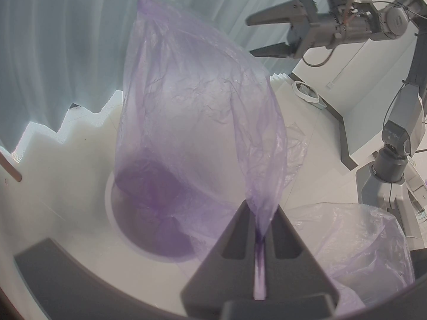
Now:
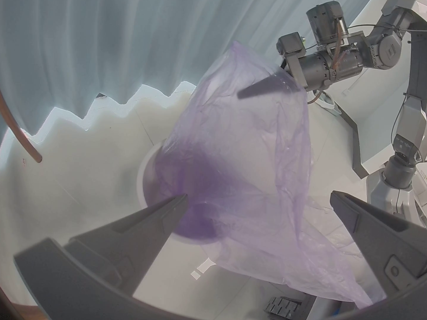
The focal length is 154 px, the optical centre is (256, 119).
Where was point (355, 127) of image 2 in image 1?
[341, 119]
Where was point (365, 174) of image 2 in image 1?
[354, 166]
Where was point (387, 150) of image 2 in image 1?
[376, 139]
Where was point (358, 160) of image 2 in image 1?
[346, 152]
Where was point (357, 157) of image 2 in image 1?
[344, 149]
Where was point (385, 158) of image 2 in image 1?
[374, 148]
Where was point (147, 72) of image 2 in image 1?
[120, 77]
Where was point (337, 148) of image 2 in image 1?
[324, 141]
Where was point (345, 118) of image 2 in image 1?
[330, 110]
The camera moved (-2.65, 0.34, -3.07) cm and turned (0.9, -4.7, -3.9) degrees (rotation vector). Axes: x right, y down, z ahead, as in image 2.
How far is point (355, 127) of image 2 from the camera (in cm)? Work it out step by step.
Match in image 1: (341, 119)
Lens distortion: too large to triangulate
Estimated depth ≈ 196.2 cm
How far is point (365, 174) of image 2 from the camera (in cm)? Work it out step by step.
Match in image 1: (354, 166)
Lens distortion: too large to triangulate
Estimated depth ≈ 115.6 cm
